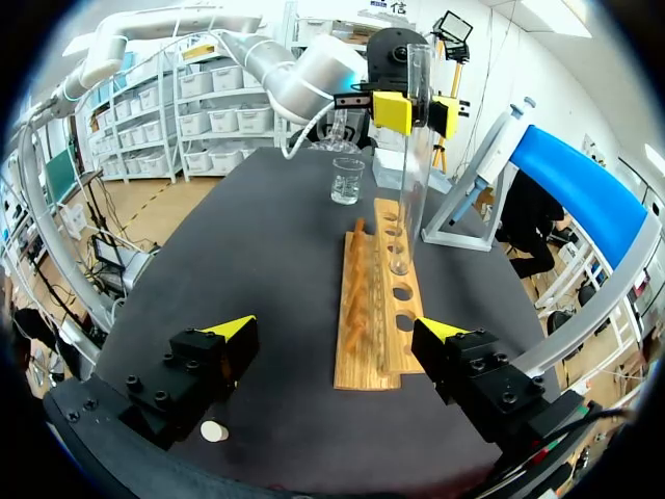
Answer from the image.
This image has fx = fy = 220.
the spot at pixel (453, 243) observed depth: 37.9 cm.
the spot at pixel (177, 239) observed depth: 31.9 cm.
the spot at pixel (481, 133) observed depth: 189.2 cm.
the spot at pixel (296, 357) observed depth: 21.1 cm.
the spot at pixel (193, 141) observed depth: 194.1 cm.
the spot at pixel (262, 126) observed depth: 161.2 cm.
